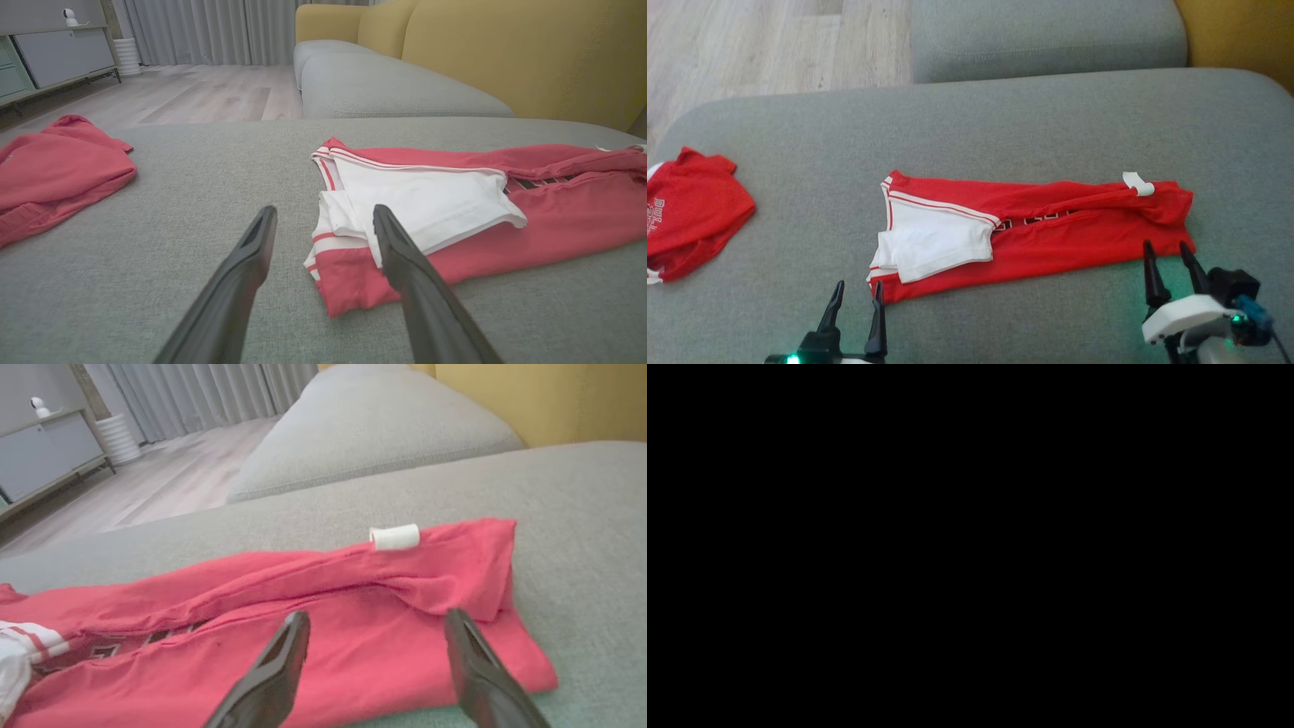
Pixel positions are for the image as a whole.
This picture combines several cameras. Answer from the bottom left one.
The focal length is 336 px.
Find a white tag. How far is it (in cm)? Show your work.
Pixel: (396, 537)
Edges: (369, 540), (419, 535)
Size in the image = sqrt((419 - 369)^2 + (540 - 535)^2) = 50 px
Actual size: about 2.7 cm
Depth = focal length * actual size / size in the image = 336 * 2.7 / 50 = 18.1 cm
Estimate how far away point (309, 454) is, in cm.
60.4
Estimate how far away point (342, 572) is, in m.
0.186
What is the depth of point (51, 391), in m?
2.355
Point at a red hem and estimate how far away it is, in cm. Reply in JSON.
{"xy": [412, 661], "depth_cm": 16.3}
